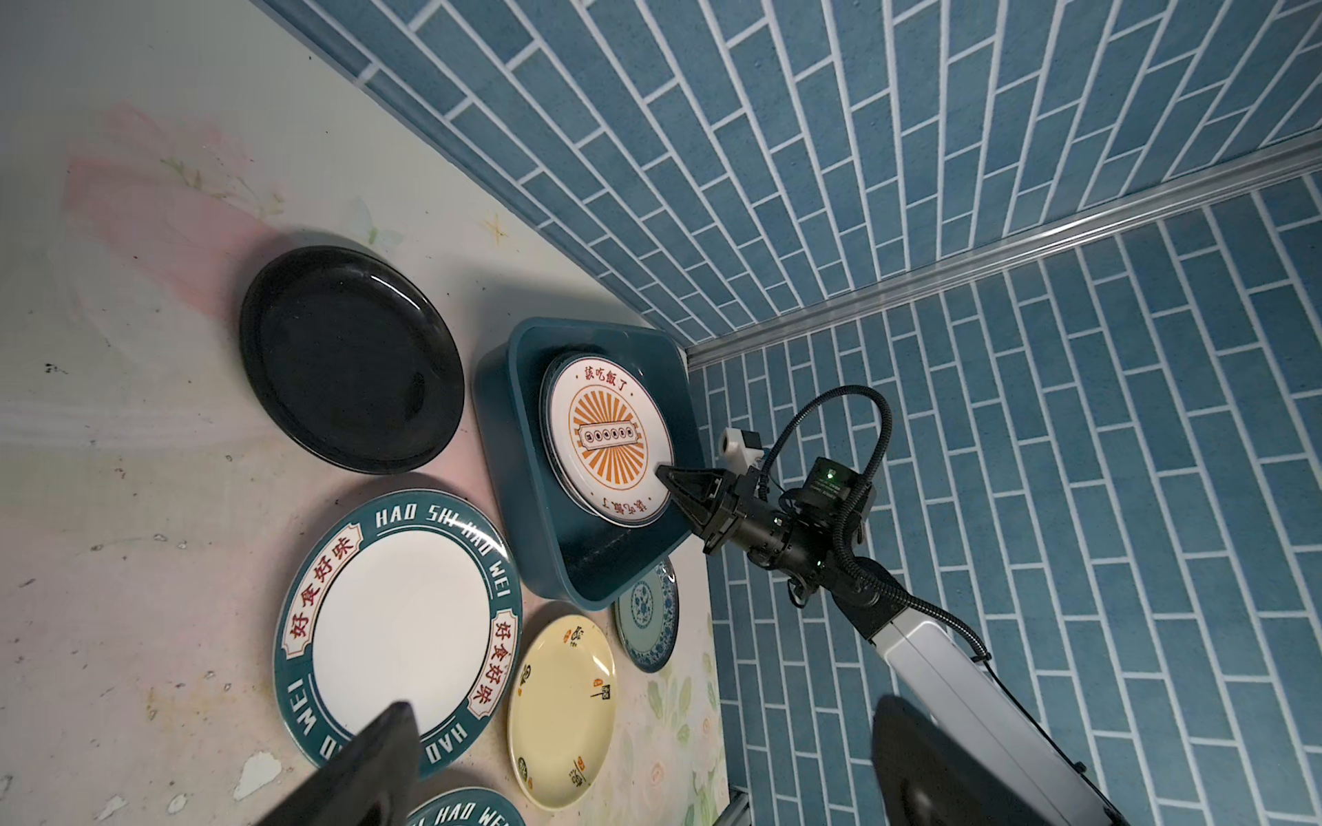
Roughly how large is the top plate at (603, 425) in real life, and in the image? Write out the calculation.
True size ~ 17.5 cm
Edge pixels: (586, 354), (629, 526)
Size in pixels = sqrt((629 - 586)**2 + (526 - 354)**2) = 177 px
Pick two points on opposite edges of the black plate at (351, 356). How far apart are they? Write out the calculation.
True size ~ 14.0 cm
Edge pixels: (282, 429), (420, 291)
Size in pixels = sqrt((420 - 282)**2 + (429 - 291)**2) = 195 px
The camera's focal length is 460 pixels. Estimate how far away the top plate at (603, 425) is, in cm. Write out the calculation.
Depth = focal length * true size / size in pixels = 460 * 17.5 / 177 = 45.5 cm
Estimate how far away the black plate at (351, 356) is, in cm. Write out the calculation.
Depth = focal length * true size / size in pixels = 460 * 14.0 / 195 = 33.0 cm
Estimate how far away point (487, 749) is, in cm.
37.3
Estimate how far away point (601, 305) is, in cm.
63.8
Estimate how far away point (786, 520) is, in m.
0.49
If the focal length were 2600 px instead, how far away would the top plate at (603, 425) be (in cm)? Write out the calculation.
Depth = focal length * true size / size in pixels = 2600 * 17.5 / 177 = 257.1 cm
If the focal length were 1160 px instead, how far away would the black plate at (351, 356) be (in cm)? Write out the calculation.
Depth = focal length * true size / size in pixels = 1160 * 14.0 / 195 = 83.3 cm
